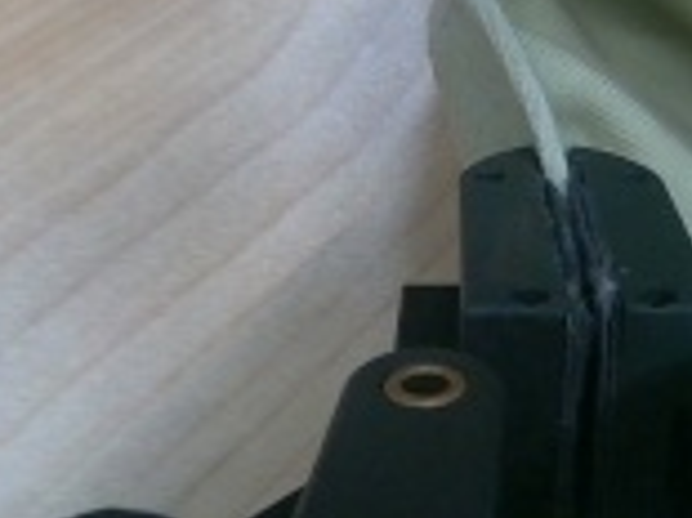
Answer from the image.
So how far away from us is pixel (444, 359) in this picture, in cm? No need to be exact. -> It's roughly 8 cm from the lens.
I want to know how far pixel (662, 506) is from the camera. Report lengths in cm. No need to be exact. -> The camera is 8 cm from pixel (662, 506).
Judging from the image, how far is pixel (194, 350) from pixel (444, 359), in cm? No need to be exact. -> That's roughly 6 cm.
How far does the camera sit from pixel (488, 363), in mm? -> Roughly 78 mm from the viewpoint.
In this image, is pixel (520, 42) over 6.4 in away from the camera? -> No.
